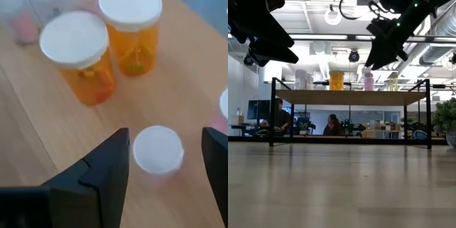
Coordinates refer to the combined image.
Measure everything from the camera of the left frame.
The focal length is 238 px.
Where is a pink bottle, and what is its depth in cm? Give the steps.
Location: (157, 149)
Edge pixels: (137, 165), (181, 142)
Apparent span = √((181 − 137)² + (165 − 142)²) = 50 px
Actual span ≈ 2.6 cm
Distance from the camera = focal length × actual span ÷ apparent span = 238 × 2.6 ÷ 50 = 12.4 cm
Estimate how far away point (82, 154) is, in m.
0.19
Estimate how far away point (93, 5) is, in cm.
25.1
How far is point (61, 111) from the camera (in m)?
0.20
